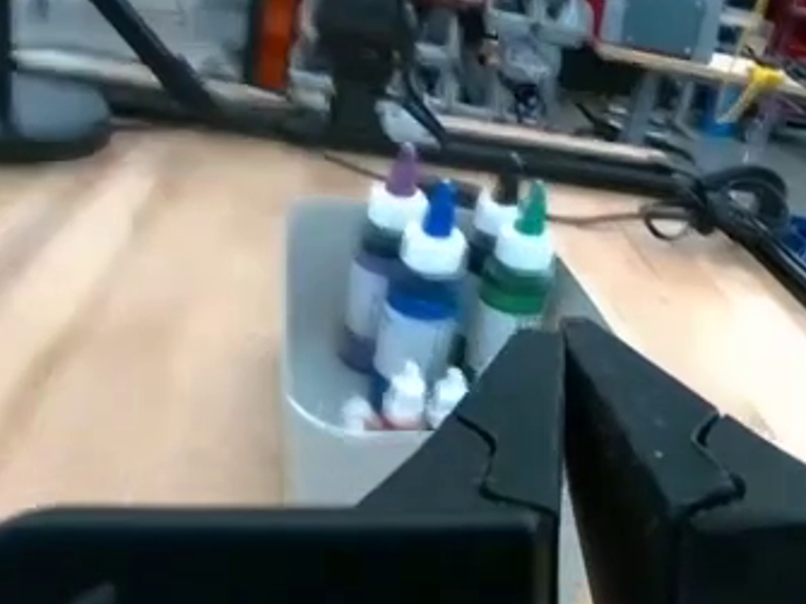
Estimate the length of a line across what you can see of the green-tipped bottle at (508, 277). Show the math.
True size ≈ 3.2 cm
Edge pixels: (485, 271), (550, 288)
Size in pixels = √((550 - 485)² + (288 - 271)²) = 67 px
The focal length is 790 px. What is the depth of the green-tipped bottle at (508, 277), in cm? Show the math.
Depth = focal length × true size / size in pixels = 790 × 3.2 / 67 = 37.7 cm
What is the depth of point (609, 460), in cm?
7.8
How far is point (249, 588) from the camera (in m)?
0.04
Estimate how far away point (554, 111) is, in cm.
237.5
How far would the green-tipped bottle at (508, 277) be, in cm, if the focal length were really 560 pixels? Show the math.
Depth = focal length × true size / size in pixels = 560 × 3.2 / 67 = 26.7 cm
